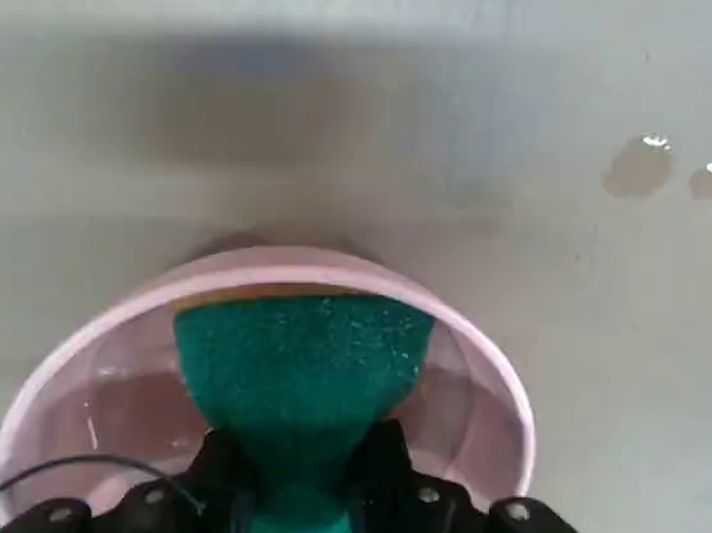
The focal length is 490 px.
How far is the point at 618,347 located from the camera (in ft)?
0.613

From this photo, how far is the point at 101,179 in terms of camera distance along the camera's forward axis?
13.8 cm

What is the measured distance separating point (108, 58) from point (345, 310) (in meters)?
0.090

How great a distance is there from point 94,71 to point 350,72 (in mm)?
67

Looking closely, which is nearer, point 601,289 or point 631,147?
point 631,147

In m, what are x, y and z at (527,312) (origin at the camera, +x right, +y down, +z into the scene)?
(0.061, 0.016, 0.175)

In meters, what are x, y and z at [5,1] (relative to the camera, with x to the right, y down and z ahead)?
(-0.086, -0.065, 0.118)

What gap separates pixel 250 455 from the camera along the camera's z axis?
122 mm

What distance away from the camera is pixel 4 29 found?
12.1 centimetres

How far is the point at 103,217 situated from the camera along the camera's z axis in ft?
0.468

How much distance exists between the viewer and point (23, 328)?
154mm

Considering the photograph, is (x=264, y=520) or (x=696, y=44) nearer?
(x=264, y=520)

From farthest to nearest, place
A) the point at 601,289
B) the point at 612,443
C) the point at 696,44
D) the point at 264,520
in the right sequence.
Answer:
the point at 612,443 → the point at 601,289 → the point at 696,44 → the point at 264,520

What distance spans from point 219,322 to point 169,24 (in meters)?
0.077

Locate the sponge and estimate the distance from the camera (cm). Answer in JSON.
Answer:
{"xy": [295, 389], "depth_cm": 12.2}

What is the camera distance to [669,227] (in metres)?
0.167

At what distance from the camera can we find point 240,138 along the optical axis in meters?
0.138

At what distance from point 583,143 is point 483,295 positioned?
5.7cm

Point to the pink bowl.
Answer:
[57,389]
